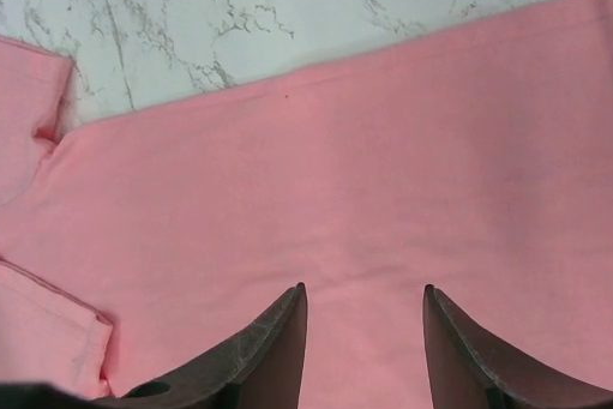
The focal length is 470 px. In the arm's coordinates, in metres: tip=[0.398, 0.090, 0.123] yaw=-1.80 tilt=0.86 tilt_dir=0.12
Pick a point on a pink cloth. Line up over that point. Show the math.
Pink cloth: pixel (509, 160)
Going straight down, the gripper lands at: (439, 258)
Error right in the image ≈ 0.035 m
Error up in the image ≈ 0.050 m
Image right, in the arm's axes = (cos(yaw), sin(yaw)) = (cos(-1.80), sin(-1.80)) = (-0.227, -0.974)
Image up, in the arm's axes = (-sin(yaw), cos(yaw)) = (0.974, -0.227)
Move = error right * image right + error up * image up = 0.035 * (-0.227, -0.974) + 0.050 * (0.974, -0.227) = (0.041, -0.045) m
New position = tip + move = (0.398, 0.090) + (0.041, -0.045) = (0.439, 0.045) m
Distance to move = sqrt(0.041^2 + (-0.045)^2) = 0.061 m
Lined up to begin with (within 0.02 m)? 0.061 >= 0.02, so no
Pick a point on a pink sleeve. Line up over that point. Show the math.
Pink sleeve: pixel (48, 337)
Going straight down, the gripper lands at: (439, 258)
Error right in the image ≈ -0.314 m
Error up in the image ≈ -0.076 m
Image right, in the arm's axes = (cos(yaw), sin(yaw)) = (cos(-1.80), sin(-1.80)) = (-0.227, -0.974)
Image up, in the arm's axes = (-sin(yaw), cos(yaw)) = (0.974, -0.227)
Move = error right * image right + error up * image up = -0.314 * (-0.227, -0.974) + (-0.076) * (0.974, -0.227) = (-0.003, 0.323) m
New position = tip + move = (0.398, 0.090) + (-0.003, 0.323) = (0.395, 0.413) m
Distance to move = sqrt((-0.003)^2 + 0.323^2) = 0.323 m
Lined up to begin with (within 0.02 m)? 0.323 >= 0.02, so no
